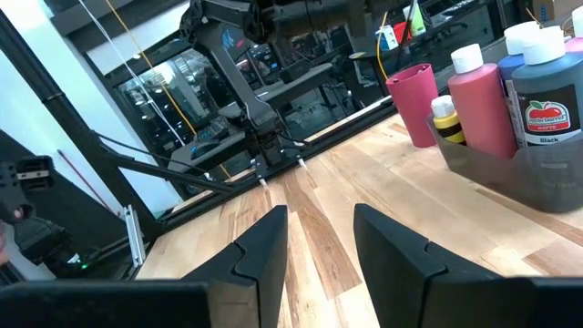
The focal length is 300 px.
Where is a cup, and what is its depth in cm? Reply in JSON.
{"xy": [418, 103], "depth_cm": 49.3}
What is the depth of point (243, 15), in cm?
50.8
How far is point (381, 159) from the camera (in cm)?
56.9
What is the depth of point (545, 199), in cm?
28.9
